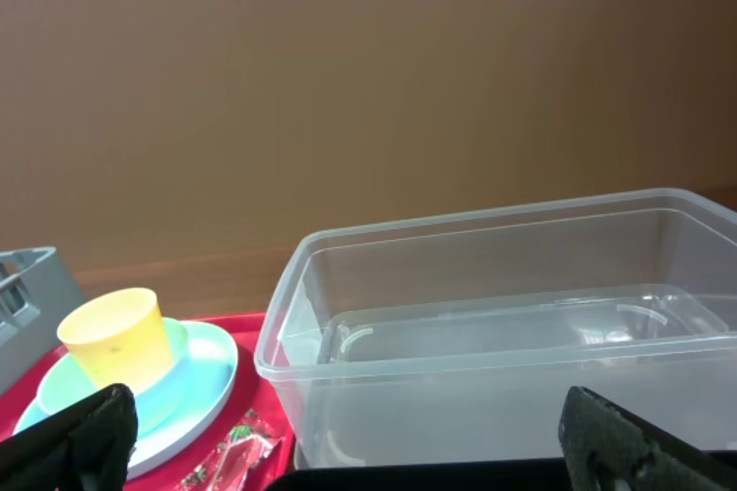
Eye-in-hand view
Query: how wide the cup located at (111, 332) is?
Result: around 0.070 metres
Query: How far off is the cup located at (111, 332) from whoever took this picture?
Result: around 0.333 metres
